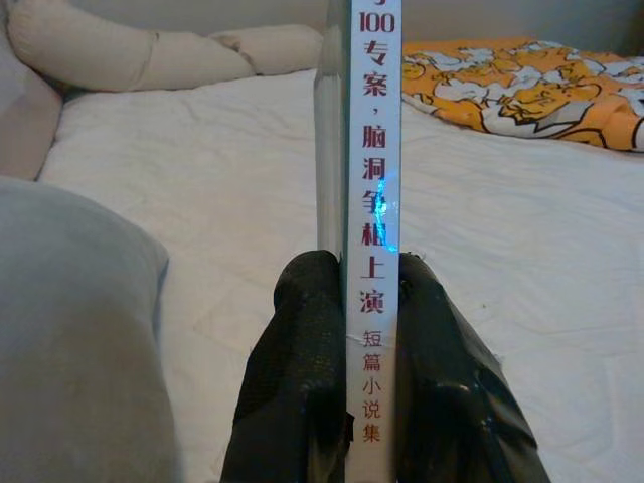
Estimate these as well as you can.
Q: Give me the range from the camera to the point at (x=429, y=292). A rough figure will do.
A: Roughly 7 cm.
Q: Find the depth of the point at (x=377, y=384). A rough figure will do.
A: 7 cm.
Q: Looking at this photo, what's the depth of the point at (x=609, y=89)? A rough figure will do.
A: It's 91 cm away.
Q: what is the distance from camera to the point at (x=559, y=261) minus the distance to the point at (x=578, y=329)
A rough figure will do.
A: By about 8 cm.
Q: I'd like to know the distance between the point at (x=609, y=89) and the point at (x=142, y=360). A rough figure will do.
A: The distance is about 107 cm.
Q: Distance from camera: which is greater, the point at (x=142, y=360) or the point at (x=200, y=238)?
A: That's the point at (x=200, y=238).
Q: Find the real distance, not the image one, between the point at (x=578, y=329) and the point at (x=200, y=238). A rough figure will do.
A: It comes to 41 cm.
